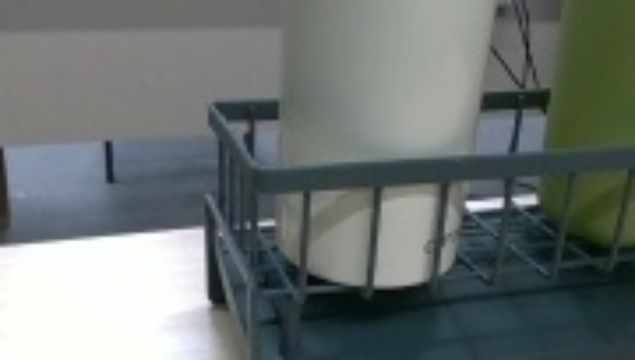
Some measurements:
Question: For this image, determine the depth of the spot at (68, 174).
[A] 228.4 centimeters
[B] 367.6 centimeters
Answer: [A]

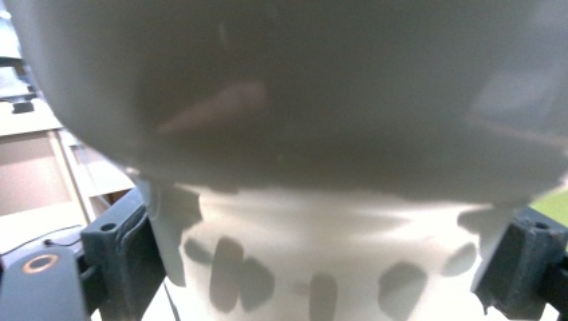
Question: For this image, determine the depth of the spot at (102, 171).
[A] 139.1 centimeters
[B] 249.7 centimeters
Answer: [A]

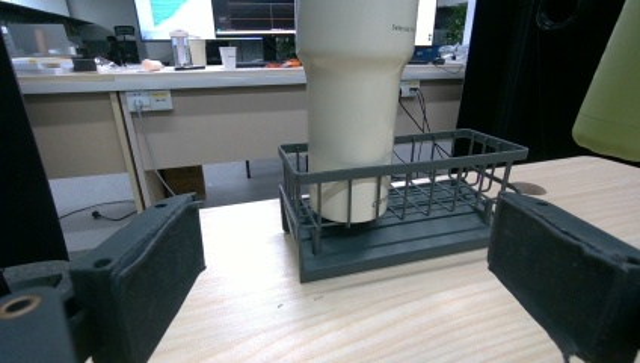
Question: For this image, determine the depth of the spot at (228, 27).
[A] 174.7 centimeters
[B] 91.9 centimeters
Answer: [A]

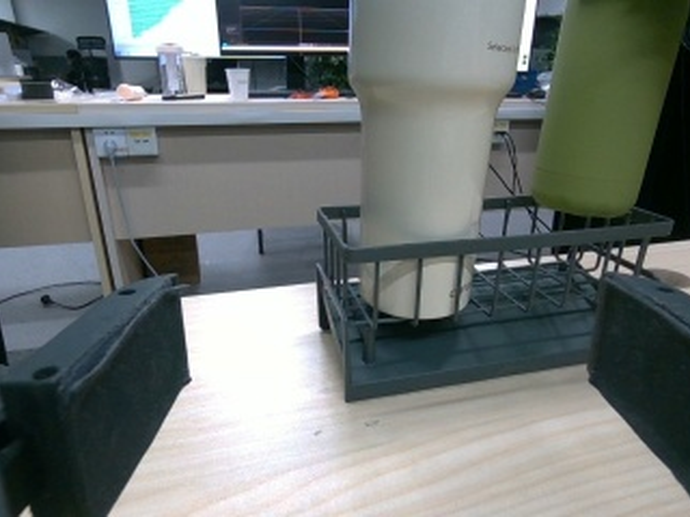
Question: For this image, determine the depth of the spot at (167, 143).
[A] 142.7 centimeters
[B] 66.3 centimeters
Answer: [A]

